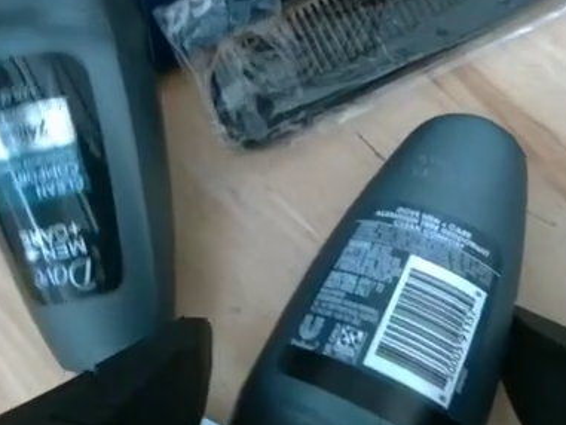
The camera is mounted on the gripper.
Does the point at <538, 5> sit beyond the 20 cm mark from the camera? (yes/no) No.
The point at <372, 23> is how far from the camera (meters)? 0.108
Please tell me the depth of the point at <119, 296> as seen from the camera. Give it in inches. 3.7
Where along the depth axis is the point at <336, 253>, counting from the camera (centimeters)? 8.4
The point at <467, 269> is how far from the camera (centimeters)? 7.8
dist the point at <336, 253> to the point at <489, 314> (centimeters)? 2.8
